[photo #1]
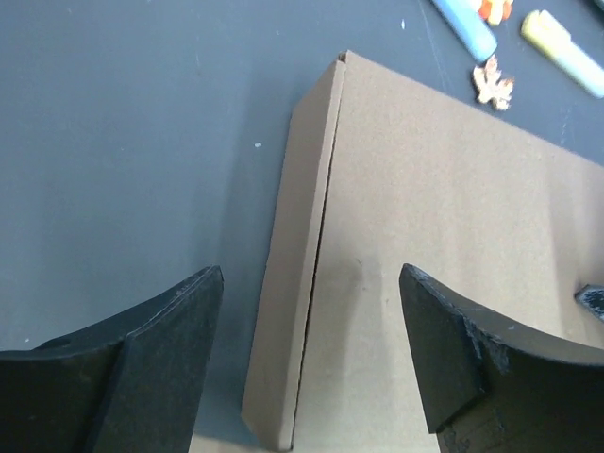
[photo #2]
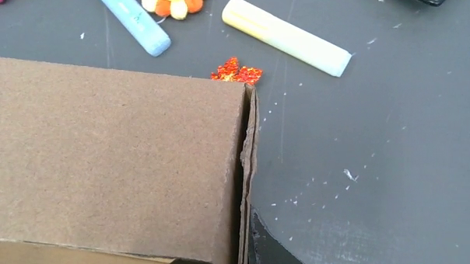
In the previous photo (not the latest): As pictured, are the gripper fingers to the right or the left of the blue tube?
left

